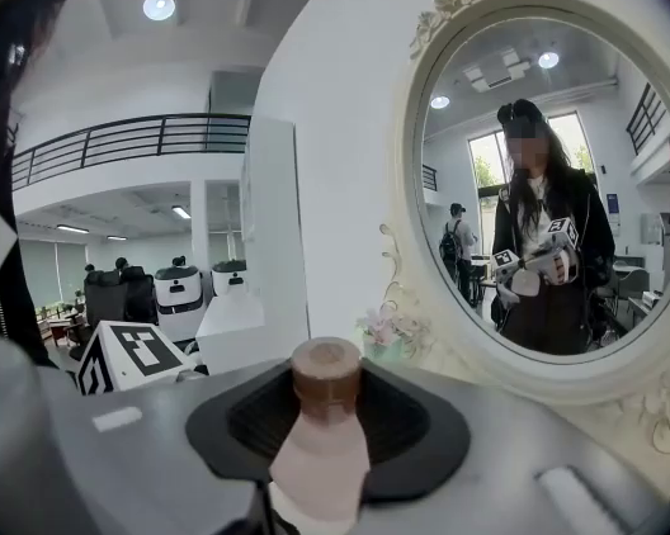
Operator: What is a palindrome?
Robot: A palindrome is a word or phrase that reads the same forwards and backwards.
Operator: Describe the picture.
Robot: A gripper holds a pinkish item with a brown cap beside an ornate mirror that reflects a person with long dark hair, in a bright room with an upper balcony.
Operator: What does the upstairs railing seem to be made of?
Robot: The railing looks like it is made of black metal.
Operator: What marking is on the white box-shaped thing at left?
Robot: It has black and white square marker patterns on it.
Operator: Work out how far the brown cap @ (328, 379) is from the surface at (468, 363). Roughly is fine.
Robot: About 303 millimeters apart.
